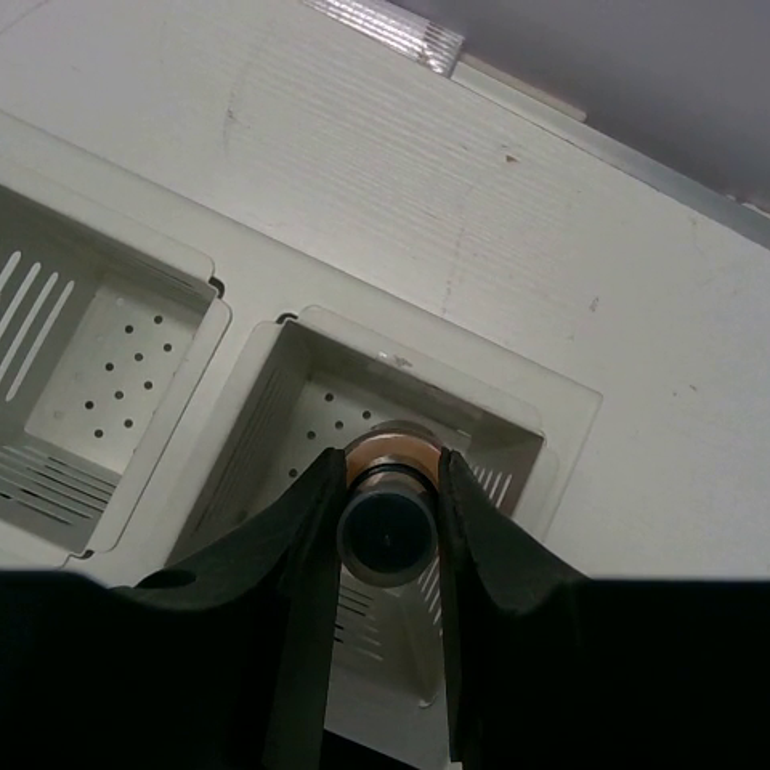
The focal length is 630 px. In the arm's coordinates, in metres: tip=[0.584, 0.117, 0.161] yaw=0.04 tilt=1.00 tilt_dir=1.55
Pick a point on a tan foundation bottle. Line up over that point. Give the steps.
Tan foundation bottle: at (389, 538)
Going straight down, the gripper lands at: (394, 464)
Error right in the image ≈ -0.003 m
Error up in the image ≈ -0.014 m
Image right, in the arm's axes = (cos(yaw), sin(yaw)) = (cos(0.04), sin(0.04)) = (0.999, 0.040)
Image up, in the arm's axes = (-sin(yaw), cos(yaw)) = (-0.040, 0.999)
Move = error right × image right + error up × image up = -0.003 × (0.999, 0.040) + (-0.014) × (-0.040, 0.999) = (-0.002, -0.014) m
New position = tip + move = (0.584, 0.117) + (-0.002, -0.014) = (0.582, 0.103) m
Length of the move = √((-0.002)² + (-0.014)²) = 0.014 m
Already lined up (within 0.02 m)? 0.014 < 0.02, so yes
